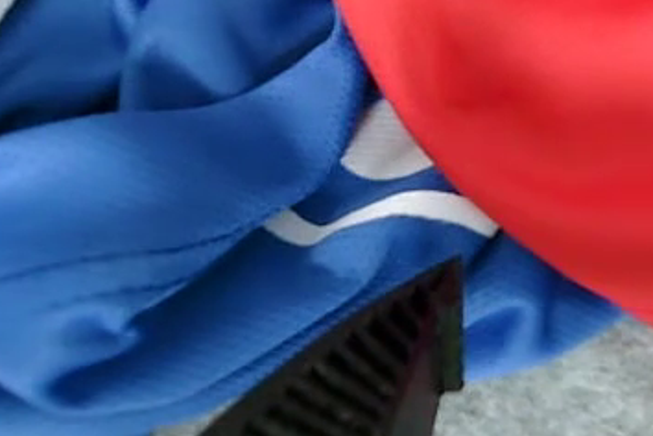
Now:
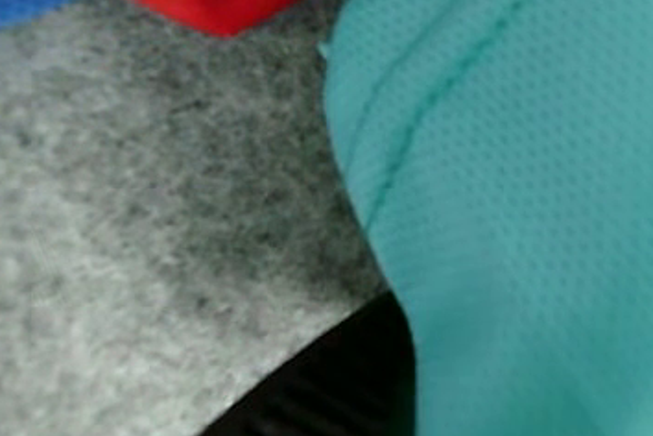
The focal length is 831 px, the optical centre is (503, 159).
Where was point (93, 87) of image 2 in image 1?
[603, 399]
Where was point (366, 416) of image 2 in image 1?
on the gripper
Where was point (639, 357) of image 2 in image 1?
out of view
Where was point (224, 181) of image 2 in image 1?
out of view
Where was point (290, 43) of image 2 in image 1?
out of view
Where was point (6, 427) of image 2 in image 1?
out of view
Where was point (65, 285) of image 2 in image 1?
out of view
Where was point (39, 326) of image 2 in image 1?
out of view
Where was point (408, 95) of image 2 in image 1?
out of view
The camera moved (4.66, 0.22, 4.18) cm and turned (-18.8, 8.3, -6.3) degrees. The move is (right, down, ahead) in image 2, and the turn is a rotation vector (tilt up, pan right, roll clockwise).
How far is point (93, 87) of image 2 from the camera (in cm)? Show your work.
In image 1: (603, 399)
Lens distortion: small
With the camera's turn undone = (603, 399) rotated by (18.8, -8.3, 6.3) degrees = (469, 122)
Shift in x = 469 − 93 = 376 px
Pixels from centre = 469 − 503 = -34 px
Depth = (focal length × move right − pixels from centre × move ahead) ÷ shift = (831 × 4.66 − (-34) × 4.18) ÷ 376 = (3872.46 − (-142.12)) ÷ 376 = 4014.58 ÷ 376 = 10.7 cm
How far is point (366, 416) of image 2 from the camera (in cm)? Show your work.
In image 1: it moves with the camera, so can't triangulate
Depth ≈ 9.4 cm
